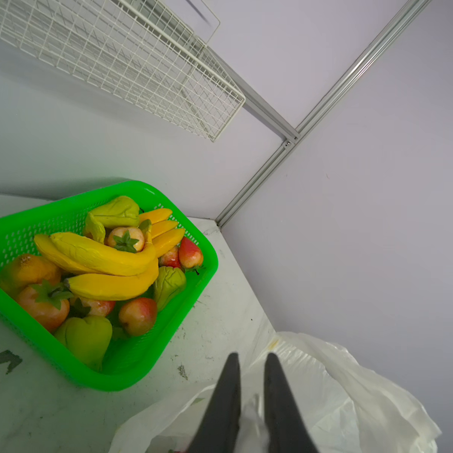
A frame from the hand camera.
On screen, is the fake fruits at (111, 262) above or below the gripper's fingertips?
In the picture, the fake fruits at (111, 262) is above the gripper's fingertips.
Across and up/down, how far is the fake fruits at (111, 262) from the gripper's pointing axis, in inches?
The in-plane displacement from the gripper axis to the fake fruits at (111, 262) amounts to 8.5 in left and 5.4 in down.
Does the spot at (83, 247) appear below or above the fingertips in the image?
In the image, the spot at (83, 247) is above the fingertips.
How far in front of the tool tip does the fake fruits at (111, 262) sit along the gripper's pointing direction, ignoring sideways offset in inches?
Ignoring sideways offset, the fake fruits at (111, 262) are ahead of the fingertips along the tool axis by 10.4 in.
